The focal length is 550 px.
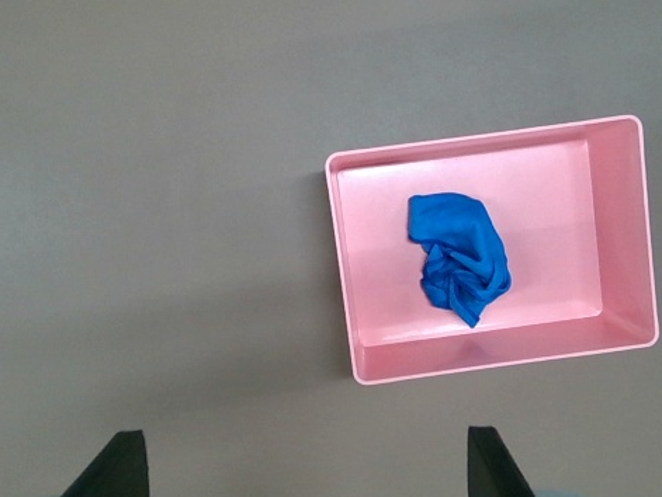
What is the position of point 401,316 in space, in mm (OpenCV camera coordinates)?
(82, 79, 635)

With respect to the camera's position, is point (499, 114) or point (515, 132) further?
point (499, 114)

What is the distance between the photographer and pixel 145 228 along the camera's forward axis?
62.9cm

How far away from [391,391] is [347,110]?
331 mm

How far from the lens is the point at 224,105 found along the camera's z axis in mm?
612

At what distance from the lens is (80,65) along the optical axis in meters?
0.61

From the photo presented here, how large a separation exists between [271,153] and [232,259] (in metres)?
0.13

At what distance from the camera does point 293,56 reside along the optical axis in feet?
1.98

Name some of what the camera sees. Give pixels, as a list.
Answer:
- pink tub (339, 266)

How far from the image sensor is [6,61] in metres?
0.61

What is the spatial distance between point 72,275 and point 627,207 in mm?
621

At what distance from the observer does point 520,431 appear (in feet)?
2.12

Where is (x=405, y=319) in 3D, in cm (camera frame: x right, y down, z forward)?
(8.7, 8.3, 63.6)

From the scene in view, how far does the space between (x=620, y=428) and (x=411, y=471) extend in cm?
25.7

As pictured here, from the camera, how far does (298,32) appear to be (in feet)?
1.98

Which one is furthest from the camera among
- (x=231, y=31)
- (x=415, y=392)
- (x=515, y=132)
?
(x=415, y=392)

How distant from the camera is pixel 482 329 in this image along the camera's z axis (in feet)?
2.08
